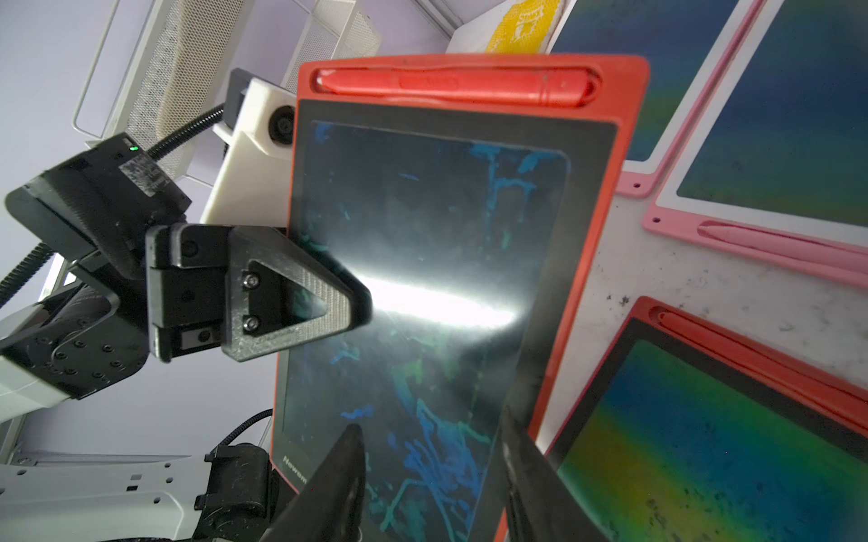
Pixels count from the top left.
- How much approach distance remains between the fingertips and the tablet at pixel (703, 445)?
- 0.042m.
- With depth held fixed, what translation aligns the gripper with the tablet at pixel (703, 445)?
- 0.143m right and 0.062m down.
